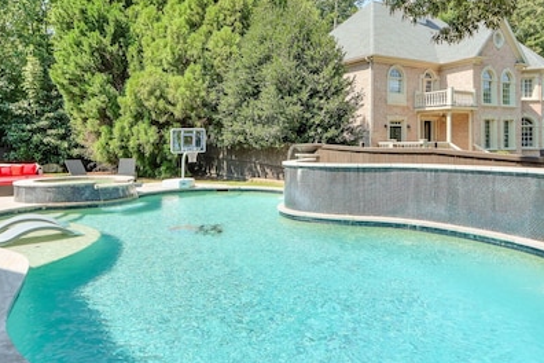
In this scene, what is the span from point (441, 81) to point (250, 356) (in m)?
26.0

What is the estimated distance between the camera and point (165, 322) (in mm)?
5009

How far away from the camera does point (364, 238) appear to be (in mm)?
9124

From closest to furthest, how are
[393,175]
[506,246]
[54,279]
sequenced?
[54,279], [506,246], [393,175]

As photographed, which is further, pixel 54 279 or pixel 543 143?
pixel 543 143

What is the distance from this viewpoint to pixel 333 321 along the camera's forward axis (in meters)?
4.98

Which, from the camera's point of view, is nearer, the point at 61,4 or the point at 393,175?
the point at 393,175

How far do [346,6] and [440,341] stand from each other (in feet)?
140

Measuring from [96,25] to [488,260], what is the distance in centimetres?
2136

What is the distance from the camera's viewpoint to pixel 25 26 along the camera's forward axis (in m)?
28.4

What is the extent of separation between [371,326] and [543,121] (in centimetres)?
3058

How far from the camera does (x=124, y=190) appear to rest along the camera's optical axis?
14.3m

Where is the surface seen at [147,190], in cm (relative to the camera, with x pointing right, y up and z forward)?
(-441, -34, 1628)

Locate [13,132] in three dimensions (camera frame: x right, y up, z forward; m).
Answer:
(-13.65, 2.54, 24.27)

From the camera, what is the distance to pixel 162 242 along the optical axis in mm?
8913

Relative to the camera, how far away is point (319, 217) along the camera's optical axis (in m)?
10.8

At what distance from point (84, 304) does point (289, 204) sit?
6909mm

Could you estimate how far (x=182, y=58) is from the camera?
21407 mm

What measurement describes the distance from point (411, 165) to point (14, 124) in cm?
2238

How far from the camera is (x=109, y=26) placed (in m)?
22.5

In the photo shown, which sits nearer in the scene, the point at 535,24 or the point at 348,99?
the point at 348,99

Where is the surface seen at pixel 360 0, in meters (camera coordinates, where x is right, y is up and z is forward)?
(8.32, 16.88, 43.51)

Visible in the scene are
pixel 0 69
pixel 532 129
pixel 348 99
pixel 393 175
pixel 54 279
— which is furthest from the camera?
pixel 532 129
